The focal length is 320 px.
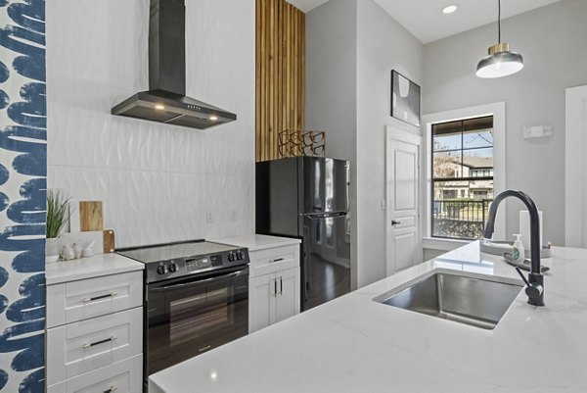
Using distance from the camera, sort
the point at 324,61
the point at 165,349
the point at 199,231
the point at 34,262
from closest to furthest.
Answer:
the point at 34,262 < the point at 165,349 < the point at 199,231 < the point at 324,61

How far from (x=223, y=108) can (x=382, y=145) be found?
6.30 ft

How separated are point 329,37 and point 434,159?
2364mm

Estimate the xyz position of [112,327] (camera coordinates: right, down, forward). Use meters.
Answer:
(-0.93, 0.67, 1.66)

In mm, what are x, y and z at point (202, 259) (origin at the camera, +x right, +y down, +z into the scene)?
(-571, 391, 2020)

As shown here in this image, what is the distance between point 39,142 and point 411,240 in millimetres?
4139

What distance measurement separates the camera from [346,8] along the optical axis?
11.6 feet

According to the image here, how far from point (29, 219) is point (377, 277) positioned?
3255 millimetres

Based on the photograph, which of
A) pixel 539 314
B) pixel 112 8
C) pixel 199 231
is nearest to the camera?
pixel 539 314

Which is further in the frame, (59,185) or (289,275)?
(289,275)

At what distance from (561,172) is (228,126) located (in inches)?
145

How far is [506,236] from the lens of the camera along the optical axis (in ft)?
13.0

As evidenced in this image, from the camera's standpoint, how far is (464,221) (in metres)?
4.51

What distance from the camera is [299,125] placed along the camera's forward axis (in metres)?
3.87

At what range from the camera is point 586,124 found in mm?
3488

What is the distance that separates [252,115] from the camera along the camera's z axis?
3207 millimetres

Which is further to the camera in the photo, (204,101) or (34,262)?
(204,101)

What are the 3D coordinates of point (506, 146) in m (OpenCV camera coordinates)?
(2.65, -0.62, 4.02)

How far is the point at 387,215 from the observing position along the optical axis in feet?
12.9

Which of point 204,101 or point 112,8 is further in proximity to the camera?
point 204,101

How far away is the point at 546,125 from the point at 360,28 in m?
2.42

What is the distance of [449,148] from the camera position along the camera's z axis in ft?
15.2

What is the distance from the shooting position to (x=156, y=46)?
90.1 inches
